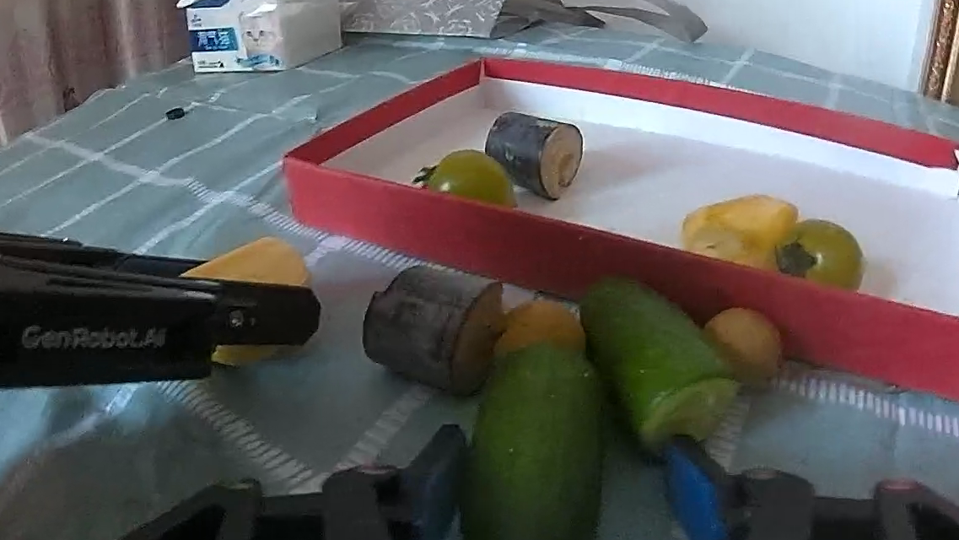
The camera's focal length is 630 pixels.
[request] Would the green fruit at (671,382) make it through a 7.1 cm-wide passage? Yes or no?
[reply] Yes.
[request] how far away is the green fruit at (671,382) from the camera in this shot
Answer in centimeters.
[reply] 15.4 cm.
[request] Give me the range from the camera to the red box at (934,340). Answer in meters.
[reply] 0.180 m.
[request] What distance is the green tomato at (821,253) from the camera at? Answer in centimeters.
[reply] 21.4 cm.
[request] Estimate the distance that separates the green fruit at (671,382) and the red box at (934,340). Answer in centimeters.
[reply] 9.7 cm.
